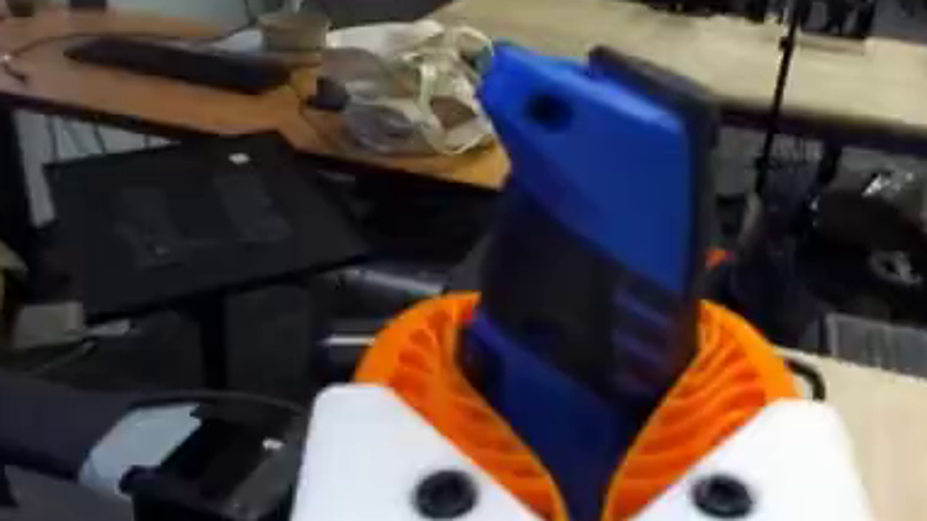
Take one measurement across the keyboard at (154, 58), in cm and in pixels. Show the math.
Physical span ≈ 40.9 cm
Opposite edges: (75, 45), (286, 80)
Span in the image = √((286 - 75)² + (80 - 45)²) = 214 px
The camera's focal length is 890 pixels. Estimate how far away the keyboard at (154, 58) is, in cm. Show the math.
Distance = focal length × physical span / span in the image = 890 × 40.9 / 214 = 170.1 cm
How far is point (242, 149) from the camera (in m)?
1.097
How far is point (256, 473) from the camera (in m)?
0.360
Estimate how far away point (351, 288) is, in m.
1.405
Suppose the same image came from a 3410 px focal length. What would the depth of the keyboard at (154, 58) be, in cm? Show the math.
Distance = focal length × physical span / span in the image = 3410 × 40.9 / 214 = 651.7 cm
